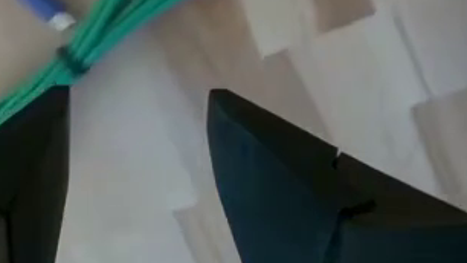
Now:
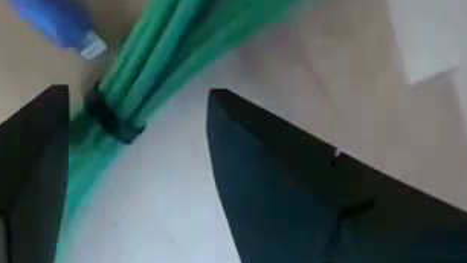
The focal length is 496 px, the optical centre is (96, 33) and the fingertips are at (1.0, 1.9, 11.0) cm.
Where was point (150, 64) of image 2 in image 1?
[98, 23]
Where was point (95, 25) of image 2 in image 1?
[64, 8]
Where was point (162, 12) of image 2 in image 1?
out of view
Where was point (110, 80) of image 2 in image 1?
[72, 38]
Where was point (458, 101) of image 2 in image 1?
[296, 70]
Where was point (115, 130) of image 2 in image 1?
[72, 66]
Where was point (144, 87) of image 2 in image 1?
[92, 37]
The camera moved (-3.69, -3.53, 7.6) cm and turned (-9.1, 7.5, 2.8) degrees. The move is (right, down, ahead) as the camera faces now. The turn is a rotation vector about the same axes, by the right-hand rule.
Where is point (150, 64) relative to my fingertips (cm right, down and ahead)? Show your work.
In image 1: (98, 23)
Lens distortion: small
With the camera's turn undone = (98, 23) rotated by (9.1, -7.5, -2.8) degrees = (30, -56)
Shift in x = 30 - 150 = -120 px
Pixels from centre = 30 - 96 = -66 px
Depth = (focal length · move right - pixels from centre · move ahead) / shift = (496 · (-3.69) - (-66) · 7.6) / (-120) = (-1830.24 - (-501.6)) / (-120) = -1328.64 / (-120) = 11.1 cm
Right of the camera = (x - centre x) · depth / focal length = (150 - 96) · 11.1 / 496 = 1.2 cm
Down from the camera = (y - centre y) · depth / focal length = (64 - 33) · 11.1 / 496 = 0.7 cm
From the fingertips = (right, down, depth) - fingertips = (1.2, 0.7, 11.1) - (1.0, 1.9, 11.0) = (0.2, -1.2, 0.1) cm
Between the fingers? maybe
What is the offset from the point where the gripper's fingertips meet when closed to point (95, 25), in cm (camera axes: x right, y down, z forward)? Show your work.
In image 1: (64, 8)
Lens distortion: small
With the camera's turn undone = (64, 8) rotated by (9.1, -7.5, -2.8) degrees = (-7, -70)
Shift in x = -7 - 95 = -102 px
Pixels from centre = -7 - 96 = -103 px
Depth = (focal length · move right - pixels from centre · move ahead) / shift = (496 · (-3.69) - (-103) · 7.6) / (-102) = (-1830.24 - (-782.8)) / (-102) = -1047.44 / (-102) = 10.3 cm
Right of the camera = (x - centre x) · depth / focal length = (95 - 96) · 10.3 / 496 = 0.0 cm
Down from the camera = (y - centre y) · depth / focal length = (25 - 33) · 10.3 / 496 = -0.2 cm
From the fingertips = (right, down, depth) - fingertips = (0.0, -0.2, 10.3) - (1.0, 1.9, 11.0) = (-1.0, -2.1, -0.7) cm
Between the fingers? no
